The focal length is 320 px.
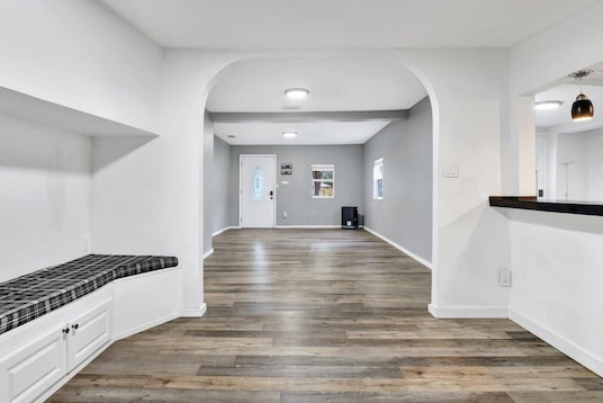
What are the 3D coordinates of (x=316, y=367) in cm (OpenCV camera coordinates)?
(9, 100, 199)

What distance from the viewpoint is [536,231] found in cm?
246

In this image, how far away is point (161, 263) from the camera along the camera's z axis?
98.2 inches

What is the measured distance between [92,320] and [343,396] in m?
1.56

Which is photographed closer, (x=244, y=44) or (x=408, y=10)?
(x=408, y=10)

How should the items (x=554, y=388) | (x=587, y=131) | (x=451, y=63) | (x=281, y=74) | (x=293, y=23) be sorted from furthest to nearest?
(x=587, y=131) > (x=281, y=74) > (x=451, y=63) > (x=293, y=23) > (x=554, y=388)

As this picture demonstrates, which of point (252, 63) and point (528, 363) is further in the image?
point (252, 63)

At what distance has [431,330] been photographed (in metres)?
2.53

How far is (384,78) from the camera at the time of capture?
3.64 m

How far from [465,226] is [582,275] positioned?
0.80 metres

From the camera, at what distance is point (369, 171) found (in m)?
8.12

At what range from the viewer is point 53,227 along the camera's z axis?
2.26 metres

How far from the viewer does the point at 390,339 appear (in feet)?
7.78

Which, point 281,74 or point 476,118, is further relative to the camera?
point 281,74

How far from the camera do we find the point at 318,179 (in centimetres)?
890

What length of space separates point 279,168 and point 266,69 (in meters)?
5.56

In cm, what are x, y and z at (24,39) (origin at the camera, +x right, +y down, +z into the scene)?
(-131, -76, 146)

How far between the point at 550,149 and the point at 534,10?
5772 millimetres

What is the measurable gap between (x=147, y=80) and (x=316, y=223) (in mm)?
6886

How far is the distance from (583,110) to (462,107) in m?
0.79

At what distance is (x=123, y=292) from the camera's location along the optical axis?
228cm

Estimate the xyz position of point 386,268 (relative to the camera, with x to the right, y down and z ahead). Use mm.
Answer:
(1155, 908, 4467)

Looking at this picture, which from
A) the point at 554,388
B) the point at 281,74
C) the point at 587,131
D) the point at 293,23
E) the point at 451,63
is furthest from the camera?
the point at 587,131
